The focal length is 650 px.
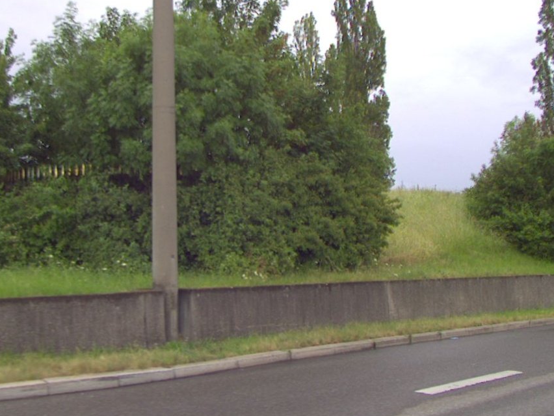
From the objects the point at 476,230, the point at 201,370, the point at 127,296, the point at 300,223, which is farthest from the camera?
the point at 476,230

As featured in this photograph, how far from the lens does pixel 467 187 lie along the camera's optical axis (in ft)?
115

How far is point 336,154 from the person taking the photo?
18944mm

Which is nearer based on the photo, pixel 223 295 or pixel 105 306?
pixel 105 306

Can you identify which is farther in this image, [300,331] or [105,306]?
[300,331]

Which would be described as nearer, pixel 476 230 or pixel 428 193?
pixel 476 230

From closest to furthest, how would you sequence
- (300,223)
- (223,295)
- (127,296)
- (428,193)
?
(127,296) → (223,295) → (300,223) → (428,193)

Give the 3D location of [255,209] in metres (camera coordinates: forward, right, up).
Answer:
(15.63, -0.54, -0.03)

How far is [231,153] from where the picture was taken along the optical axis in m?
16.7

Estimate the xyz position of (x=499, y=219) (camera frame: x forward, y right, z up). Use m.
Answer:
(28.37, 9.12, -0.51)

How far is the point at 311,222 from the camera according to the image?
17072 mm

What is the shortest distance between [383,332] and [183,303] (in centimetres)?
469

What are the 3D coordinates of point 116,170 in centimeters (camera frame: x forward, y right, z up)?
(1634, -415, 94)

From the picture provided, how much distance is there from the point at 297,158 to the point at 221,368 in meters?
9.84

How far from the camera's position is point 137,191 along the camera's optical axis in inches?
607

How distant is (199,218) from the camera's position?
1670 centimetres

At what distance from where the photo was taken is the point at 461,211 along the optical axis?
30.6 m

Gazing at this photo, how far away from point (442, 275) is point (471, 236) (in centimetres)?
834

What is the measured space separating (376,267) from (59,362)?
11.4 m

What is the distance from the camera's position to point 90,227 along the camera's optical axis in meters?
15.2

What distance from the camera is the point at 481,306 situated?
65.1ft

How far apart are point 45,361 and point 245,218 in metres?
7.21

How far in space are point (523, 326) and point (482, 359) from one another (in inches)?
294
